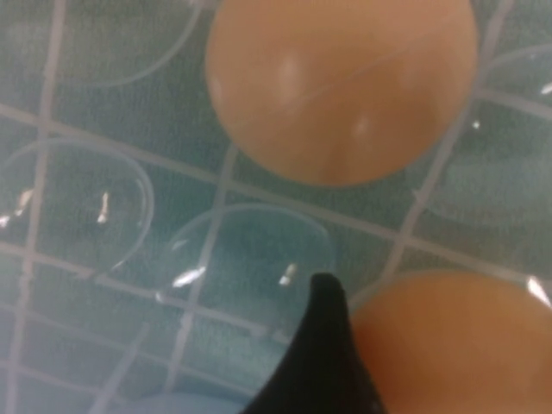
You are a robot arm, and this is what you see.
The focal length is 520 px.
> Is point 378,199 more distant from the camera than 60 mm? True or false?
true
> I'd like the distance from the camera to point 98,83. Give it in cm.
about 13.0 cm
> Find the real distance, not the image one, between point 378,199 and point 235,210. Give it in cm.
about 3.7 cm
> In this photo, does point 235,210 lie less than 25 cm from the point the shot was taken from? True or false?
true
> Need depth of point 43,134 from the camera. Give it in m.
about 0.137 m
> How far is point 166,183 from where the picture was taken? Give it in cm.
about 13.7 cm
